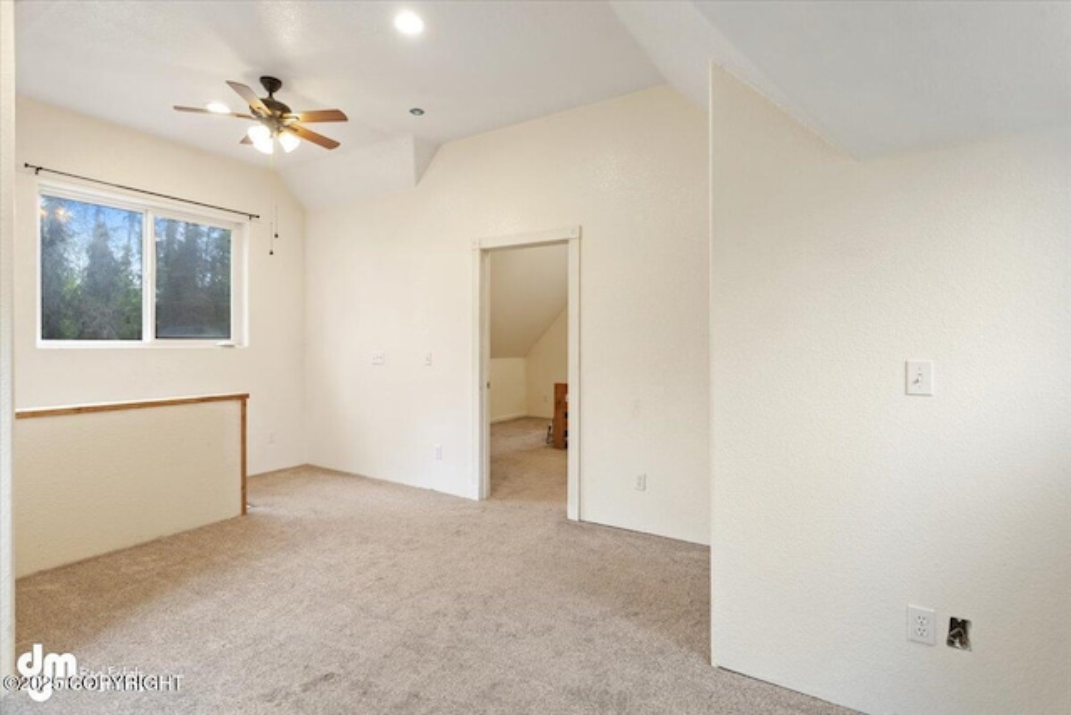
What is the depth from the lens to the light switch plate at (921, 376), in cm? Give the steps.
Edge pixels: (919, 360), (919, 396)
Actual size across the view ≈ 11.6 cm
Size in pixels = 396 - 360 = 36 px
Focal length ≈ 490 px
Depth = focal length * actual size / size in pixels = 490 * 11.6 / 36 = 157.9 cm
